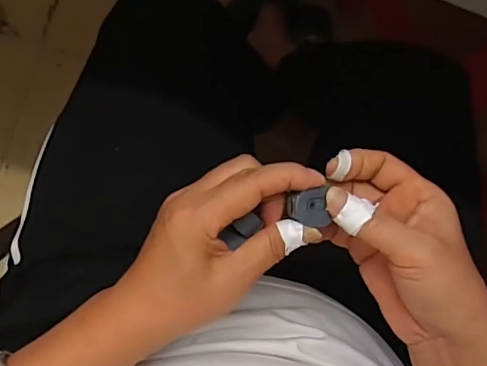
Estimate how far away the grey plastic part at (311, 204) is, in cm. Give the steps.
Edges: (285, 216), (330, 216)
True size ≈ 2.7 cm
Apparent size = 330 - 285 = 45 px
Focal length ≈ 490 px
Distance from the camera = focal length × true size / apparent size = 490 × 2.7 / 45 = 29.4 cm
